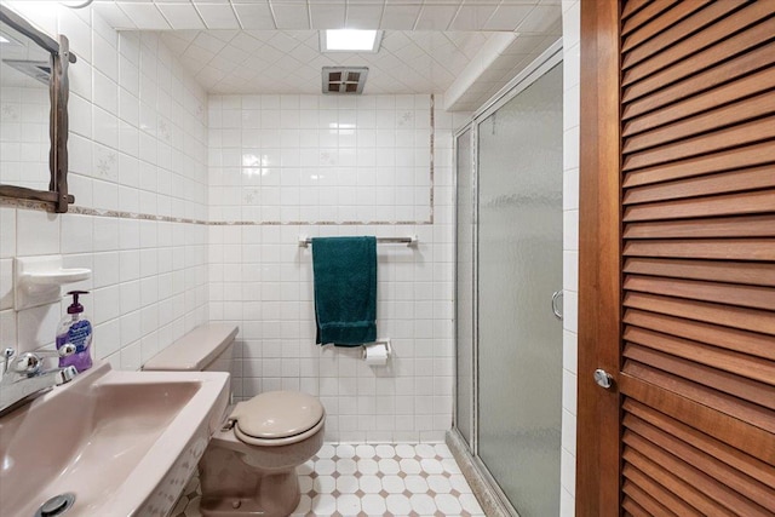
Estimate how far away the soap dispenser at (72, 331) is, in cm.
86.4
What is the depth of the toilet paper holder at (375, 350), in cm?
189.2
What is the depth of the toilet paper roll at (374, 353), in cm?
184.0
